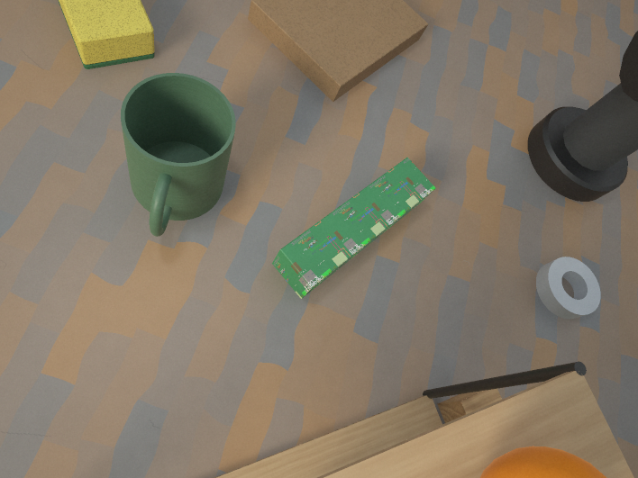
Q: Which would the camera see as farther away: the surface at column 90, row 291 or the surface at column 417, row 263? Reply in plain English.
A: The farther one is the surface at column 417, row 263.
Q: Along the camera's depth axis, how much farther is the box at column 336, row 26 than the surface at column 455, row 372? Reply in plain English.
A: Depth difference is 0.092 m.
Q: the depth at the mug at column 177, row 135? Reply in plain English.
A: It's about 0.458 m away.
